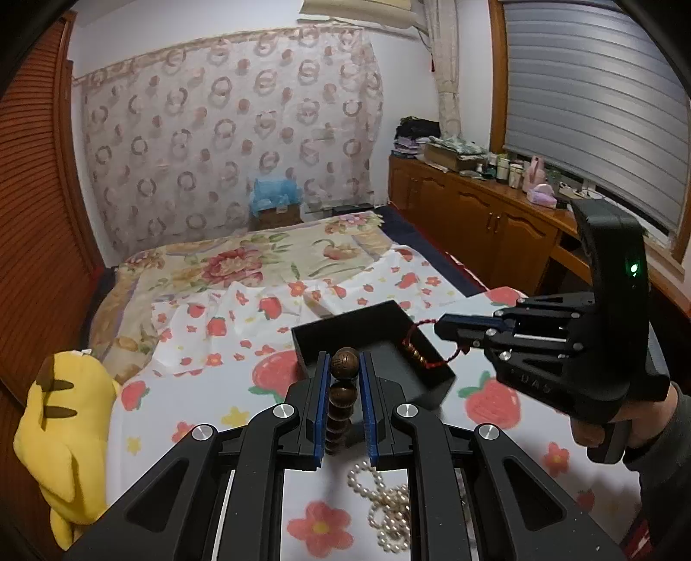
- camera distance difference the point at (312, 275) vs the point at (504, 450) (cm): 92.5
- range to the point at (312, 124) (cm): 166.4
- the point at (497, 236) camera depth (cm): 129.0
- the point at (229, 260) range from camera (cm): 106.3
